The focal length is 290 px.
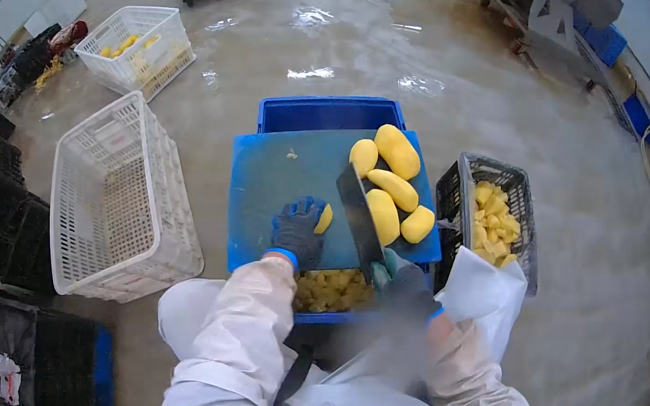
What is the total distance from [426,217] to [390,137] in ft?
0.644

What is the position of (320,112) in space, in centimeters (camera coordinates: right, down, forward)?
(-0.9, -23.6, 71.1)

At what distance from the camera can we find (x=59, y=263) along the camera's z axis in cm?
50.9

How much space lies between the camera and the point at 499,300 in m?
0.390

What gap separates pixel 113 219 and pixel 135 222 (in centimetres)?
10.6

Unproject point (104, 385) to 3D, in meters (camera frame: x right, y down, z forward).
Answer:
(-0.711, 0.583, 0.570)

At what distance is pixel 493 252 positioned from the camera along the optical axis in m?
0.778

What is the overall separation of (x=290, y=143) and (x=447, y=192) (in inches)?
21.52

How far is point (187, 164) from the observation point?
0.996 metres

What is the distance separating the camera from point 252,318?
31.1cm

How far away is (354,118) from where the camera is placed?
0.724 meters

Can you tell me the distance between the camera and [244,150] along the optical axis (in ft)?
2.126

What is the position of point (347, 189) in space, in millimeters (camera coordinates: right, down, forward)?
(41, -24, 512)

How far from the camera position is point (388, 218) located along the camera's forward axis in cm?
56.0

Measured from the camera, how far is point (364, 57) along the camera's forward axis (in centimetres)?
118.3

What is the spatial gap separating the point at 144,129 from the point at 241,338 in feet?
2.189

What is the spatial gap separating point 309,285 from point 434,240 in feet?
1.103
